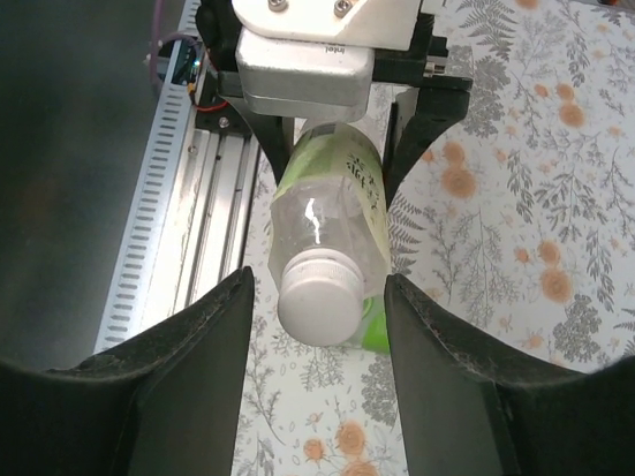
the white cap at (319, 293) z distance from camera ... 151 millimetres
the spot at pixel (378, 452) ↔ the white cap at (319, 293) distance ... 378 millimetres
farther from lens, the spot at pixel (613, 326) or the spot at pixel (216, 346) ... the spot at pixel (613, 326)
